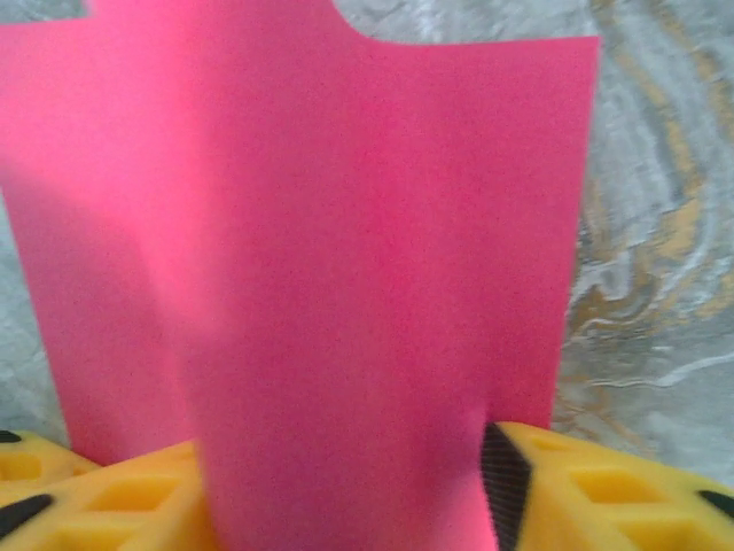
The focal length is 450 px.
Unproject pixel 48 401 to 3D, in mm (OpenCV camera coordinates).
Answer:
(-93, 37, 129)

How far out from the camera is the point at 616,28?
2.59 inches

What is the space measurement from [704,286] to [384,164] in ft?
0.187

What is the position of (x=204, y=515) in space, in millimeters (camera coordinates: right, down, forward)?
(-24, 34, 64)

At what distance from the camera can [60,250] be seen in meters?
0.108

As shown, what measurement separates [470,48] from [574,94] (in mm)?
18

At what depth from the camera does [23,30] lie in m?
0.092

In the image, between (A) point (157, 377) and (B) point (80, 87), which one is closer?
(B) point (80, 87)

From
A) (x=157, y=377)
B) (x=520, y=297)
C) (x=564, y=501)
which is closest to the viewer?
(x=564, y=501)

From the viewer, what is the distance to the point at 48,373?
125mm

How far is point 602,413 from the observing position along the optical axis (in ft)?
0.280

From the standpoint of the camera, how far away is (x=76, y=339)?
11.7cm

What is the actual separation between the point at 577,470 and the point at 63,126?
12.0 centimetres

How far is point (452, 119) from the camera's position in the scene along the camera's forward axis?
7.4 cm

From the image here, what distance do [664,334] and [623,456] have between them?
0.022m

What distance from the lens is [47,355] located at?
0.402 ft

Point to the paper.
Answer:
(344, 229)
